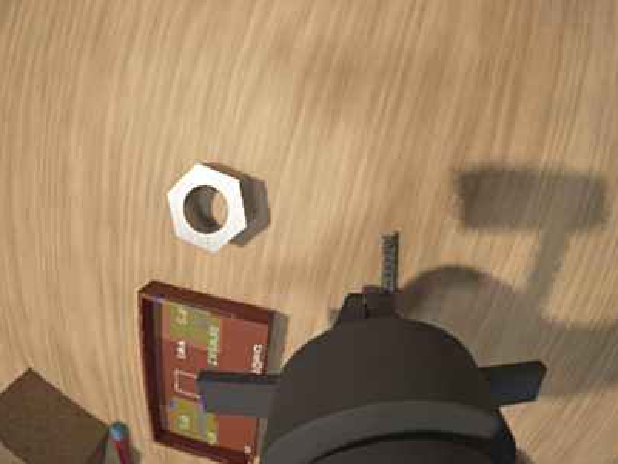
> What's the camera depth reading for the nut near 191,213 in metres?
Roughly 0.150 meters.
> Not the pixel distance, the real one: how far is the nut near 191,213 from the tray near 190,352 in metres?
Roughly 0.077 meters.
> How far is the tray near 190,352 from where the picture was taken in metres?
Roughly 0.176 meters.
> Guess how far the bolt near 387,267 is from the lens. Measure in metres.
Roughly 0.150 meters.
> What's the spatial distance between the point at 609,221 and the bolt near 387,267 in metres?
Roughly 0.127 meters.
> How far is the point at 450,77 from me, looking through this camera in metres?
Roughly 0.134 meters.
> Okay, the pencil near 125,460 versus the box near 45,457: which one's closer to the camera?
The box.
